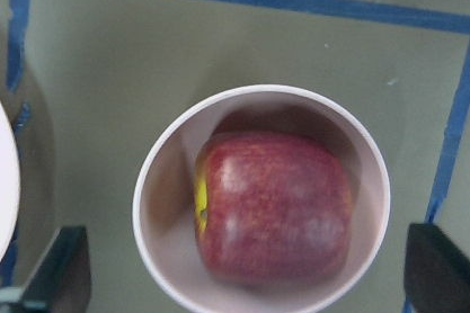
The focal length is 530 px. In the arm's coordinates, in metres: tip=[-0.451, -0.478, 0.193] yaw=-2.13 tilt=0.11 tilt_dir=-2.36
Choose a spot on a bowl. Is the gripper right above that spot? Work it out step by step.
Bowl: pixel (277, 107)
Going straight down, the gripper lands at: (219, 161)
Offset right in the picture ≈ 0.033 m
Offset up in the picture ≈ 0.016 m
Picture right, in the arm's axes = (cos(yaw), sin(yaw)) = (cos(-2.13), sin(-2.13)) = (-0.531, -0.848)
Picture up, in the arm's axes = (-sin(yaw), cos(yaw)) = (0.848, -0.531)
Move = offset right · picture right + offset up · picture up = 0.033 · (-0.531, -0.848) + 0.016 · (0.848, -0.531) = (-0.004, -0.036) m
Goal = tip + move = (-0.451, -0.478) + (-0.004, -0.036) = (-0.455, -0.514) m
Length of the move = √((-0.004)² + (-0.036)²) = 0.036 m
Lined up (within 0.02 m)? 0.036 ≥ 0.02, so no
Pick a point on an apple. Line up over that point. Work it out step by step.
Apple: pixel (272, 194)
Going straight down, the gripper lands at: (219, 161)
Offset right in the picture ≈ 0.022 m
Offset up in the picture ≈ -0.012 m
Picture right, in the arm's axes = (cos(yaw), sin(yaw)) = (cos(-2.13), sin(-2.13)) = (-0.531, -0.848)
Picture up, in the arm's axes = (-sin(yaw), cos(yaw)) = (0.848, -0.531)
Move = offset right · picture right + offset up · picture up = 0.022 · (-0.531, -0.848) + (-0.012) · (0.848, -0.531) = (-0.022, -0.012) m
Goal = tip + move = (-0.451, -0.478) + (-0.022, -0.012) = (-0.473, -0.490) m
Length of the move = √((-0.022)² + (-0.012)²) = 0.025 m
Lined up to begin with (within 0.02 m)? 0.025 ≥ 0.02, so no
